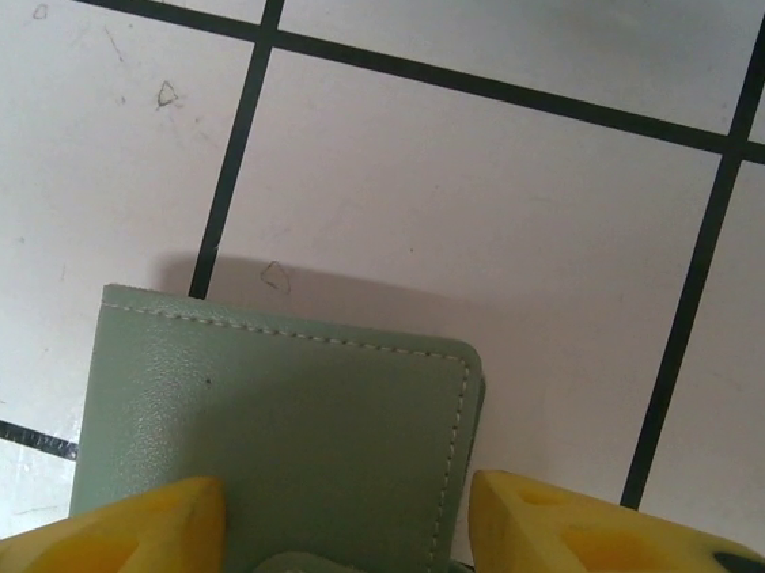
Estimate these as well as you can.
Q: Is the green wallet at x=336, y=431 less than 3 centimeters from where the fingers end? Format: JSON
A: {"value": true}
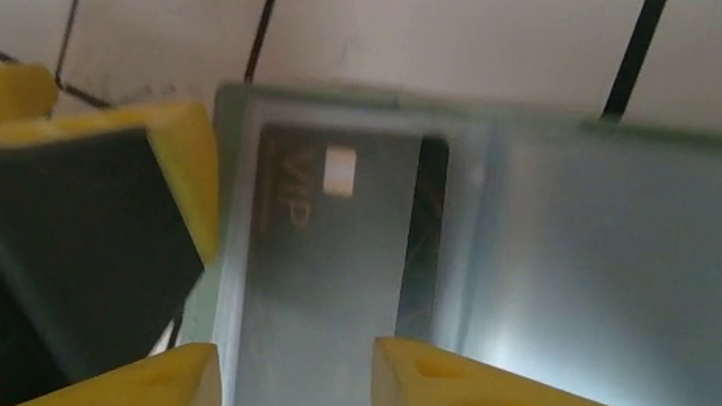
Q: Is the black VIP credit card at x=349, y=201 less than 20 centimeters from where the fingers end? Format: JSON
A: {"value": true}
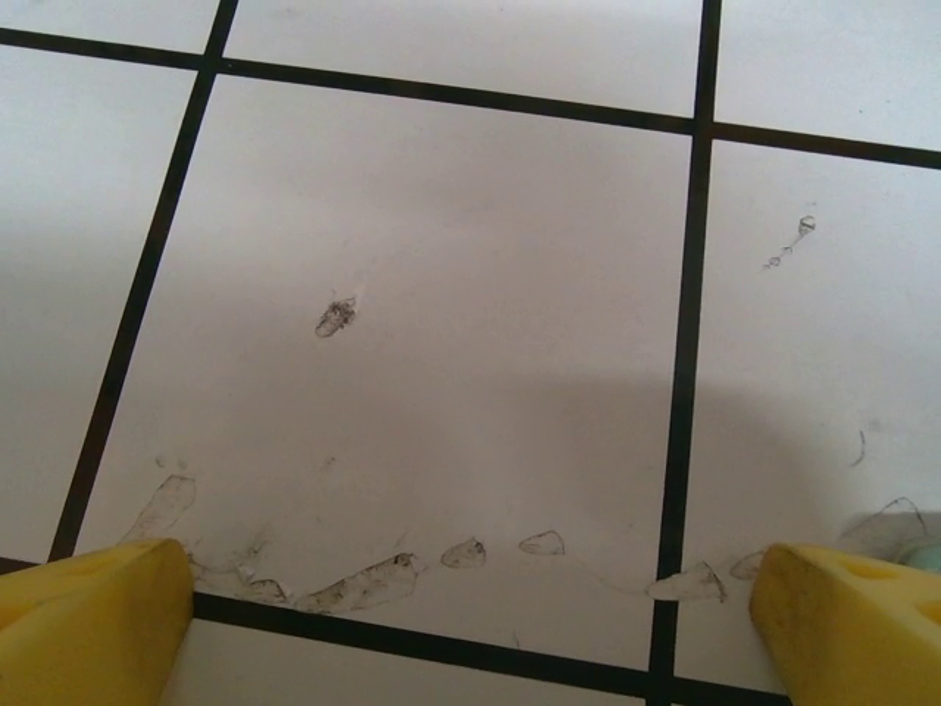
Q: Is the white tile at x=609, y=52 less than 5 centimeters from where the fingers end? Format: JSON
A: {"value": false}
